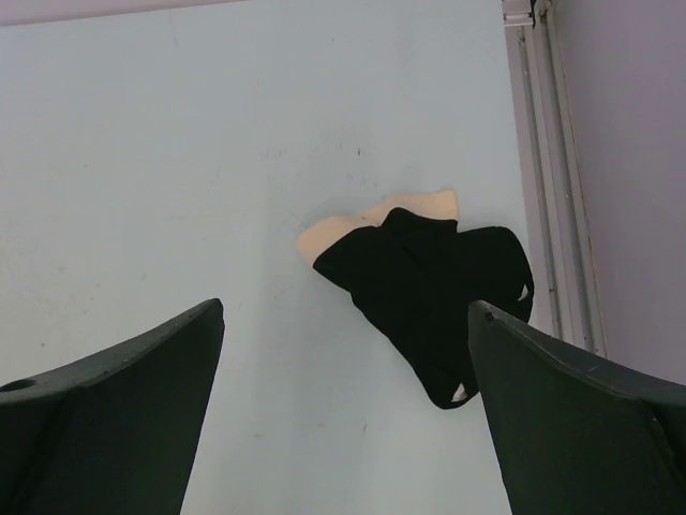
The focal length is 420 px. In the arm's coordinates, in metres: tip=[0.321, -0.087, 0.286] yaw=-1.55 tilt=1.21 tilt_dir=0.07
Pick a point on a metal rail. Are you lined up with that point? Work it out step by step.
Metal rail: at (552, 215)
Spot straight below the gripper: (381, 365)
Offset right in the picture ≈ 0.177 m
Offset up in the picture ≈ 0.145 m
Picture right, in the arm's axes = (cos(yaw), sin(yaw)) = (cos(-1.55), sin(-1.55)) = (0.021, -1.000)
Picture up, in the arm's axes = (-sin(yaw), cos(yaw)) = (1.000, 0.021)
Move = offset right × picture right + offset up × picture up = 0.177 × (0.021, -1.000) + 0.145 × (1.000, 0.021) = (0.149, -0.174) m
Target = tip + move = (0.321, -0.087) + (0.149, -0.174) = (0.470, -0.261) m
Distance to move = √(0.149² + (-0.174)²) = 0.229 m
Lined up (within 0.02 m)? 0.229 ≥ 0.02, so no
